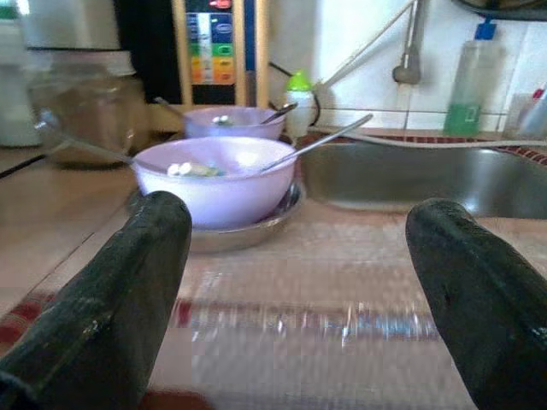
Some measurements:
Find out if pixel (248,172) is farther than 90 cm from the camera No.
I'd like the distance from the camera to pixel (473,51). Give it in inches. 24.3 in.
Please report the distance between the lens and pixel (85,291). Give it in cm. 6.1 cm.
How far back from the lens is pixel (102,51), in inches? 17.0 in.
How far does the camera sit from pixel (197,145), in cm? 37.7 cm.
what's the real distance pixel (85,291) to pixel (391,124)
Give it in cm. 74.2 cm.
